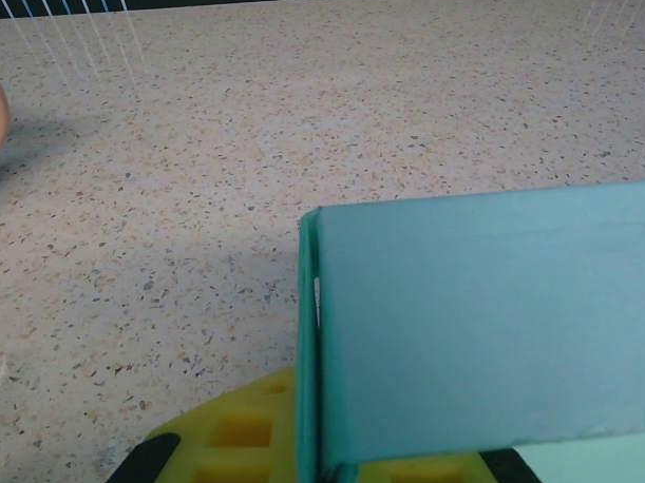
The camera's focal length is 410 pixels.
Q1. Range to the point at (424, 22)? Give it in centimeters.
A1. 36.7 cm.

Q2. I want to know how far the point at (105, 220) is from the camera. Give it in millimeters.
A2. 209 mm.

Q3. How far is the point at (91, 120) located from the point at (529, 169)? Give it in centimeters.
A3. 27.7 cm.

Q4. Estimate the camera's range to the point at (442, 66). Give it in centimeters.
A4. 31.0 cm.

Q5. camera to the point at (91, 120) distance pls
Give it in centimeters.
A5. 27.3 cm.

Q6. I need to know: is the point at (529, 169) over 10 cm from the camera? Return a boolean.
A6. True

